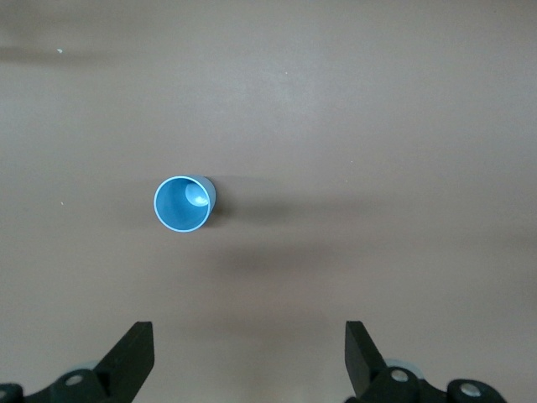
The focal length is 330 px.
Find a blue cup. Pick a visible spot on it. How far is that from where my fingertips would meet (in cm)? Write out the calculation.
Where the fingertips would meet: pixel (250, 328), depth ~ 16.4 cm
Blue cup: pixel (185, 199), depth ~ 54.6 cm
Ahead = object depth - fingertip depth = 54.6 - 16.4 = 38.2 cm
Right of the fingertips ~ -13.3 cm
Down from the fingertips ~ -7.2 cm
Distance = sqrt(ahead**2 + right**2 + down**2) = sqrt(38.2**2 + (-13.3)**2 + (-7.2)**2) = 41.1 cm
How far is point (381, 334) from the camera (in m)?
0.603
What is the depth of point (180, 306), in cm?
60.0
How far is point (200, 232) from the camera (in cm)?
57.0
